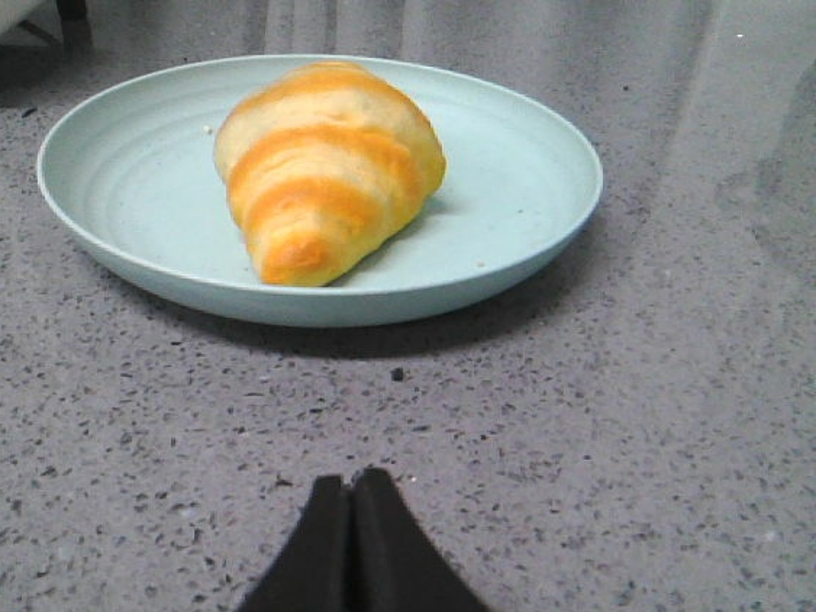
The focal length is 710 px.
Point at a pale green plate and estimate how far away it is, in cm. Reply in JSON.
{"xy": [125, 166], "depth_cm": 28.5}
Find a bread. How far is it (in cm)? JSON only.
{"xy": [328, 158], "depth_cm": 22.9}
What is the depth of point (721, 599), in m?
0.151
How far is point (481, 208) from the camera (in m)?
0.278
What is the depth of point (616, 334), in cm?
22.2
